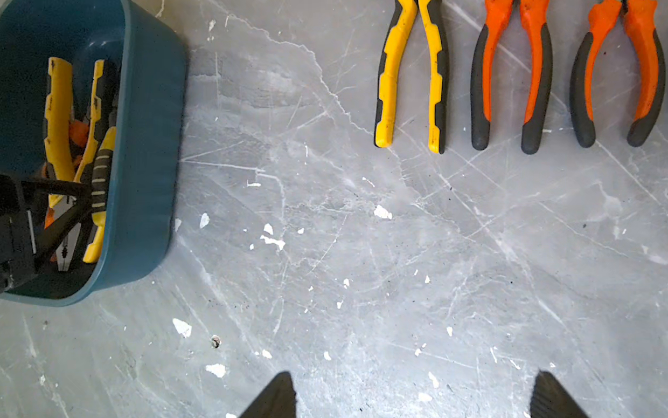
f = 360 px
**Question:** what is distance of the spot at pixel [422, 142] to the camera
**Answer:** Roughly 27.0cm.

**Question:** How far away from the viewer does the spot at pixel [403, 308] sit?
**Answer:** I'd say 27.2cm.

**Question:** How far does the spot at pixel [436, 230] sit from the spot at pixel [451, 148]?
**Answer:** My estimate is 5.8cm.

**Question:** How far from the camera would you say the spot at pixel [604, 409] is?
**Answer:** Depth: 21.1cm.

**Question:** Could you check if the spot at pixel [451, 148] is closer to the camera than 20cm? (Y/N)
**Answer:** N

